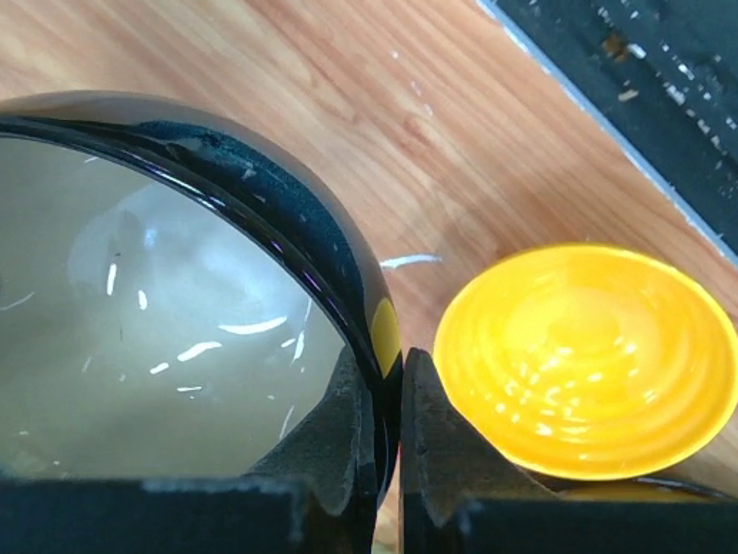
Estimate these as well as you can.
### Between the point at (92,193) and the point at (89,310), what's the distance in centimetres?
roughly 3.7 cm

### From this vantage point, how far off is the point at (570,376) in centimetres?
roughly 27.7 cm

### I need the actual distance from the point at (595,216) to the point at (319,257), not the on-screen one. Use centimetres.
roughly 19.7 cm

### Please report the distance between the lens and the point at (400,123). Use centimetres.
roughly 27.6 cm

